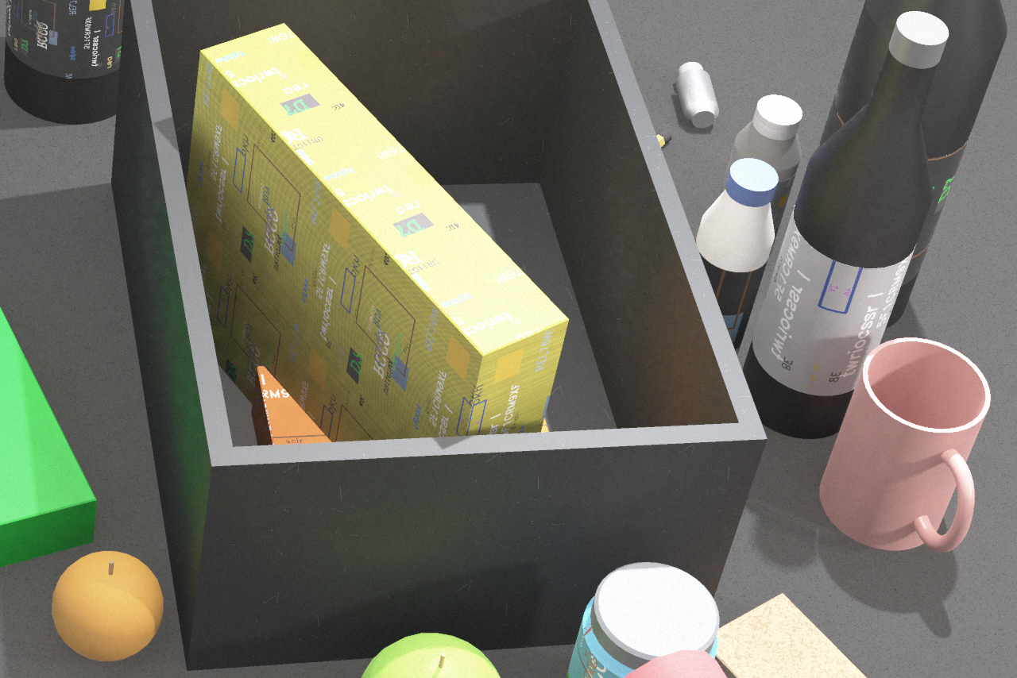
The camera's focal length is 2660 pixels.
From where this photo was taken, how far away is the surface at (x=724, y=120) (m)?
Looks like 1.88 m.
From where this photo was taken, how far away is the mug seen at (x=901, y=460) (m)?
Looks like 1.56 m.
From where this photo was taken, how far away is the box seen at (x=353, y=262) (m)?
Looks like 1.45 m.
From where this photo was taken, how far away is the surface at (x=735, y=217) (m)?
Looks like 1.62 m.
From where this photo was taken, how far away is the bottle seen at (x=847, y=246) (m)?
Looks like 1.56 m.
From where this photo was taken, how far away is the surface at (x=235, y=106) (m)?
Looks like 1.50 m.
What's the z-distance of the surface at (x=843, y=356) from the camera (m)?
Looks like 1.62 m.
